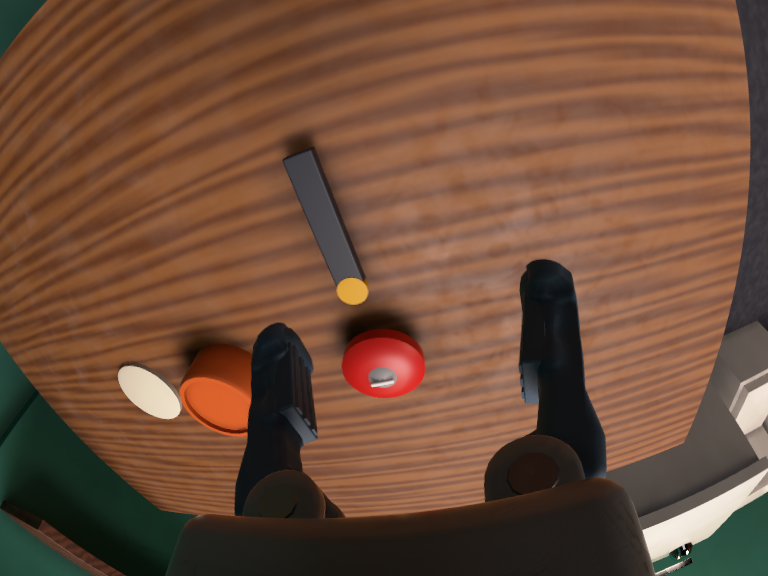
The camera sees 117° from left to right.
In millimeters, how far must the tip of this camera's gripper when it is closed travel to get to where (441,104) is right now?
218

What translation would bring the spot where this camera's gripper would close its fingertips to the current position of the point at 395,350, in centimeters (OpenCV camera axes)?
(0.3, 4.8, 22.6)

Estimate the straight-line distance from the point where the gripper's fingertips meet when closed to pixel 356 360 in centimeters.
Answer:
24.3

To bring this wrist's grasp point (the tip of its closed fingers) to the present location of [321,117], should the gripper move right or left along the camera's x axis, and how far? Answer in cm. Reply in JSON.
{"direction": "left", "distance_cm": 5.9}

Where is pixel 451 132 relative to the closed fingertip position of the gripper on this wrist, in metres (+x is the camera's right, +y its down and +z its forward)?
(0.046, -0.136, 0.160)

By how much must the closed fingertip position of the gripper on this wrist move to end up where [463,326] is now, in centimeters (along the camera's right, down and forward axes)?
(7.4, 3.0, 25.9)

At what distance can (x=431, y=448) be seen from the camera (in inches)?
19.51

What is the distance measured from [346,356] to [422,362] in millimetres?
74

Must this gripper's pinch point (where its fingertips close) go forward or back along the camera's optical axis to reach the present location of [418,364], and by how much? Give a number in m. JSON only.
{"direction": "forward", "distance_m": 0.236}

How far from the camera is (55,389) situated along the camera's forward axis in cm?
51.7

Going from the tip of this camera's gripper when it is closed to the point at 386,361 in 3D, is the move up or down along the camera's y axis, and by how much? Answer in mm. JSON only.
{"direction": "down", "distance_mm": 59}

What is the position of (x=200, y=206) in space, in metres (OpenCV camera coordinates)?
(-0.175, -0.078, 0.324)

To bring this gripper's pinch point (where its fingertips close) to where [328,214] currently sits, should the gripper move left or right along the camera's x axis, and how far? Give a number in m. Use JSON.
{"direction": "left", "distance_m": 0.053}

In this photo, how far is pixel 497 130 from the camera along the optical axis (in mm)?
279

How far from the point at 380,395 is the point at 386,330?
0.241 ft

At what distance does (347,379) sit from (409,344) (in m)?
0.08

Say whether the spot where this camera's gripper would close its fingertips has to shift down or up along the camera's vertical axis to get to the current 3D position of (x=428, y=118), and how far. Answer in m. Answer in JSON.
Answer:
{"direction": "up", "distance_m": 0.145}

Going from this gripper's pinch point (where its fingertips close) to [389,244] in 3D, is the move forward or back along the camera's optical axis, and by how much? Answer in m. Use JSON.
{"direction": "forward", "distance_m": 0.215}

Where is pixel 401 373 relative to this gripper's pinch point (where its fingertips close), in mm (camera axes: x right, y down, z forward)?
(9, 72, 235)

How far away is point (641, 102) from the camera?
250 millimetres
